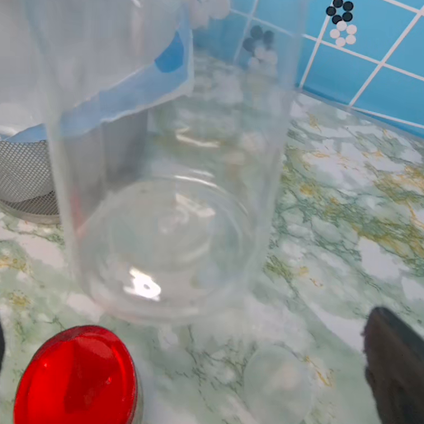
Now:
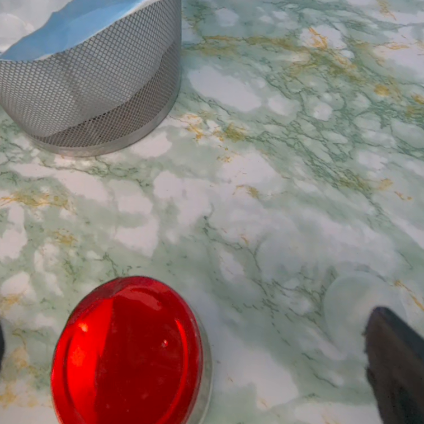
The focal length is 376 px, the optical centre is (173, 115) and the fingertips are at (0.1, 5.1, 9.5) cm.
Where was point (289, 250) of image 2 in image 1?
[219, 325]
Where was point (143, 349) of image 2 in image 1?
[91, 389]
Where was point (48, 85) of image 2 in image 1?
[32, 161]
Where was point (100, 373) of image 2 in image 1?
[56, 404]
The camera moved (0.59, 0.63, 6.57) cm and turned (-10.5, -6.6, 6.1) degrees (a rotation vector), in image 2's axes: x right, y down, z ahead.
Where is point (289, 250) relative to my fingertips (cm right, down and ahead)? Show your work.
Match in image 1: (219, 325)
Lens distortion: small, but non-square pixels can throw off triangulation
Estimated depth ≈ 31.0 cm
Right of the camera ≈ 9.5 cm
Down from the camera ≈ 10.4 cm
Offset = (right, down, depth) - fingertips = (9.5, 10.4, 31.0) - (0.1, 5.1, 9.5) = (9.4, 5.3, 21.5) cm
Between the fingers? no
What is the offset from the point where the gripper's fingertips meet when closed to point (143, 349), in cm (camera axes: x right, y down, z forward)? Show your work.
Match in image 1: (91, 389)
Lens distortion: small, but non-square pixels can throw off triangulation
Estimated depth ≈ 15.6 cm
Right of the camera ≈ -1.3 cm
Down from the camera ≈ 9.1 cm
Offset = (right, down, depth) - fingertips = (-1.3, 9.1, 15.6) - (0.1, 5.1, 9.5) = (-1.4, 4.0, 6.1) cm
Between the fingers? no
